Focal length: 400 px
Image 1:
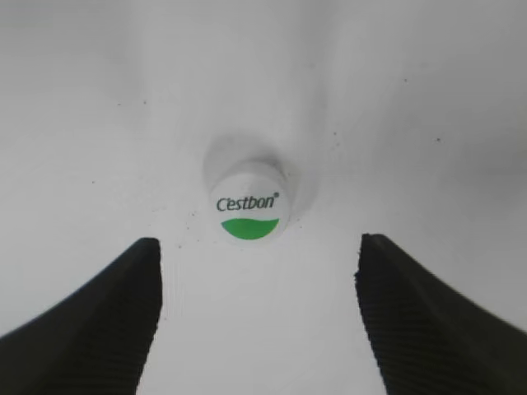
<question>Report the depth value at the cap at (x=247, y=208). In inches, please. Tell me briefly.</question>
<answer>5.2 in, roughly.</answer>
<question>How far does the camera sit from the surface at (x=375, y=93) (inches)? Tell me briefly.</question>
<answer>Close to 5.0 in.</answer>
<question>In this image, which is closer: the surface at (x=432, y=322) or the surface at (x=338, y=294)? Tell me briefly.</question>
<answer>Pretty sure it's the surface at (x=432, y=322).</answer>
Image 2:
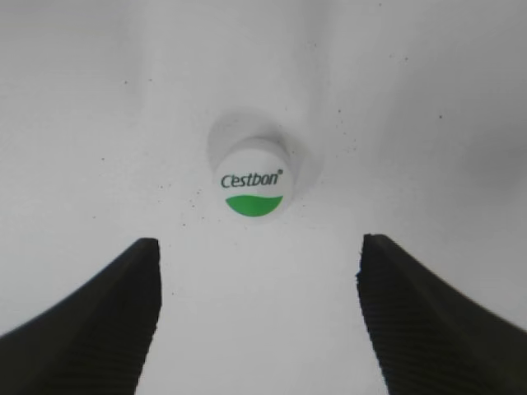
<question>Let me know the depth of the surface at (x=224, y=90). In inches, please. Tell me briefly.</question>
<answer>The surface at (x=224, y=90) sits about 5.3 in away.</answer>
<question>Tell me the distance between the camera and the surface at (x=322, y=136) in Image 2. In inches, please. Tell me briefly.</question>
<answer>5.4 in or so.</answer>
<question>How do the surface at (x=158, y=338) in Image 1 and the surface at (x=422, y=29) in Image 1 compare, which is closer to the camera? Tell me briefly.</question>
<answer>Should be the surface at (x=422, y=29) in Image 1.</answer>
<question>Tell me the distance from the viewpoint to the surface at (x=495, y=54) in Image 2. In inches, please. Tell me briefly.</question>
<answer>I'd estimate 4.9 in.</answer>
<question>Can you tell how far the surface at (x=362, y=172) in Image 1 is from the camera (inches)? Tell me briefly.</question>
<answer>About 5.3 in.</answer>
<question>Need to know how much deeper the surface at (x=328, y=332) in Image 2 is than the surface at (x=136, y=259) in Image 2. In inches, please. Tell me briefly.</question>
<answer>The surface at (x=328, y=332) in Image 2 is 2.4 in farther back.</answer>
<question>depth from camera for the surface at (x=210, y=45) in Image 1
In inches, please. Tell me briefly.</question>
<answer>5.0 in or so.</answer>
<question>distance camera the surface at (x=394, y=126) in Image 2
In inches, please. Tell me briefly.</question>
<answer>Roughly 5.2 in from the viewpoint.</answer>
